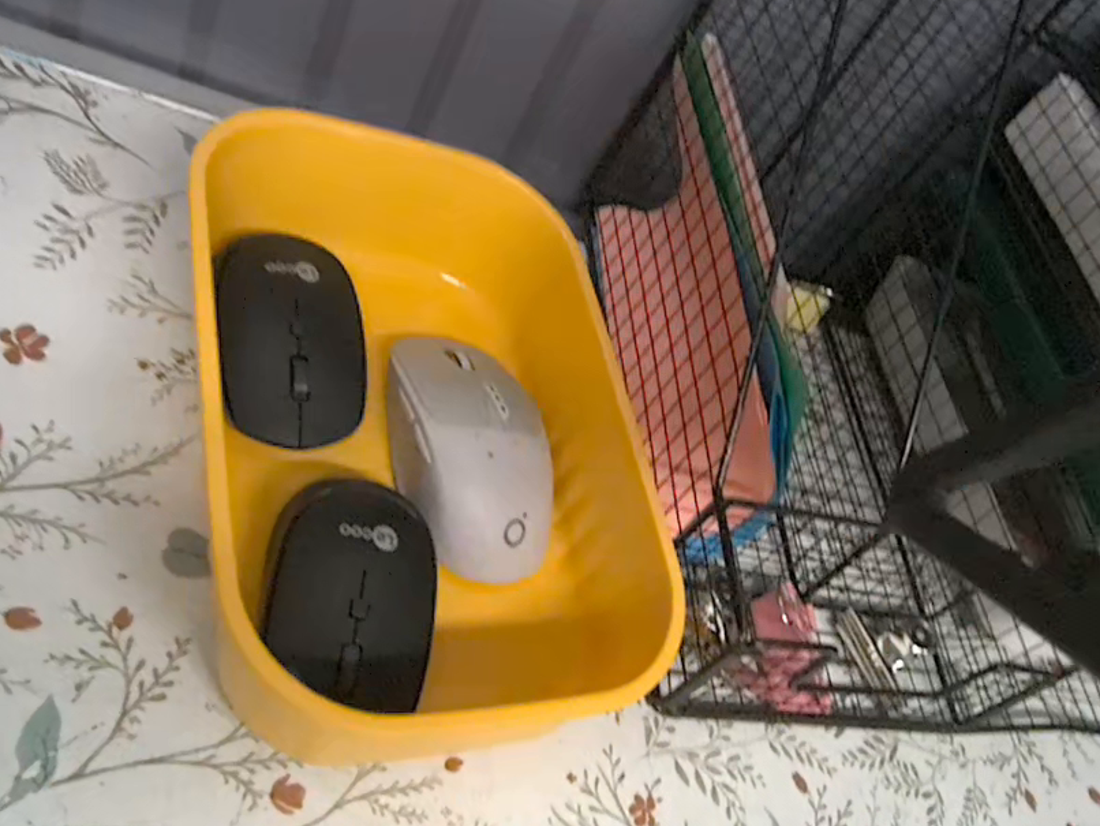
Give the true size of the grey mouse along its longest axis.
About 0.093 m.
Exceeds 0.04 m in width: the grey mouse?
Yes.
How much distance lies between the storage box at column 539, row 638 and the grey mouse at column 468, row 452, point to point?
About 0.077 m.
